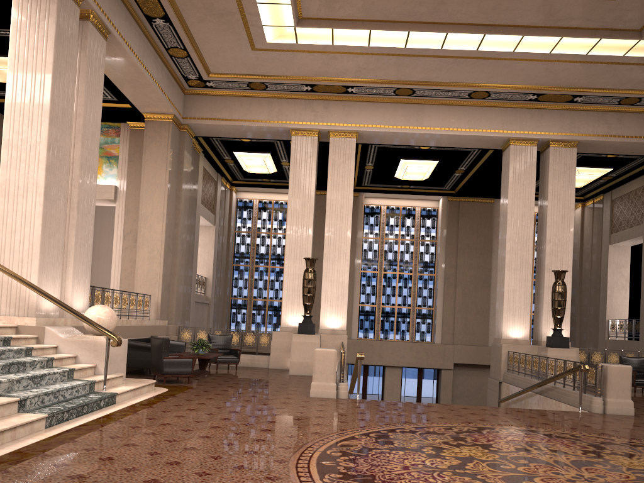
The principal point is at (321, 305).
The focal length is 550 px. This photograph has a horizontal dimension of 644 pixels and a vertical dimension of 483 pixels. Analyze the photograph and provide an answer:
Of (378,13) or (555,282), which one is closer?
(378,13)

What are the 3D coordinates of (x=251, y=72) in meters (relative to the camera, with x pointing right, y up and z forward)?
(-1.74, 5.73, 13.66)

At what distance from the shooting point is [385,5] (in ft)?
35.2

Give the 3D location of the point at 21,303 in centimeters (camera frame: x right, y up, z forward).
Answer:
(-449, 2, 827)

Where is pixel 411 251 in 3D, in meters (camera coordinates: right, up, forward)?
(3.55, 2.11, 21.93)

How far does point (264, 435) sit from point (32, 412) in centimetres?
240

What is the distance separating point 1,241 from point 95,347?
2156mm

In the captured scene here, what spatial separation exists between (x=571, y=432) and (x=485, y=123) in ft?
31.9

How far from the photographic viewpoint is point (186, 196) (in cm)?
1522

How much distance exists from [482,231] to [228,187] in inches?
389

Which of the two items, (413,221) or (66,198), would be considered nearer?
(66,198)

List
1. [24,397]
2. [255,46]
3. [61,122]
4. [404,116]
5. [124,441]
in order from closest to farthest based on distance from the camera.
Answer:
[124,441] < [24,397] < [61,122] < [255,46] < [404,116]

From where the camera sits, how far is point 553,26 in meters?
11.1

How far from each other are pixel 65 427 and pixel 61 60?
19.6 feet

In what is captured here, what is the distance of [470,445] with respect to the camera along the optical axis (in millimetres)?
6034

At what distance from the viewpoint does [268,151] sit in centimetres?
1735

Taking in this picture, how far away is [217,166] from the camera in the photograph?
1890cm

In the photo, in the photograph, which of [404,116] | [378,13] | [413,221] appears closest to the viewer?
[378,13]

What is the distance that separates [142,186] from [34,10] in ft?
19.4

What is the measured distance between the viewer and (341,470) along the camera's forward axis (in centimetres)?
471

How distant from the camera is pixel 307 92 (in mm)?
14477

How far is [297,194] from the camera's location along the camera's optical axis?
579 inches

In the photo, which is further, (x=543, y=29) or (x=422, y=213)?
(x=422, y=213)
